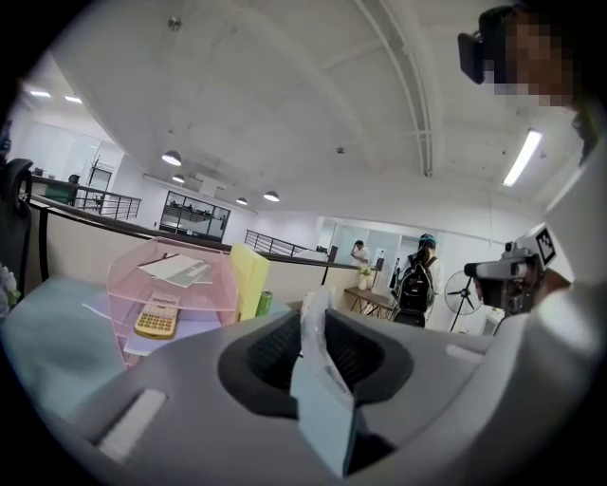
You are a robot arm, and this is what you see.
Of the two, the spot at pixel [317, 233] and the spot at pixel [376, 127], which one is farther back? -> the spot at pixel [317, 233]
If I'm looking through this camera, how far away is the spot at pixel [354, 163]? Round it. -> roughly 12 ft
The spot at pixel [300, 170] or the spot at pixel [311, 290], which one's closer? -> the spot at pixel [311, 290]
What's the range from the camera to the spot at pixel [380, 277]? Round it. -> roughly 6 ft
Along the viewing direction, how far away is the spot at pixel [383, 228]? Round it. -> roughly 14 ft
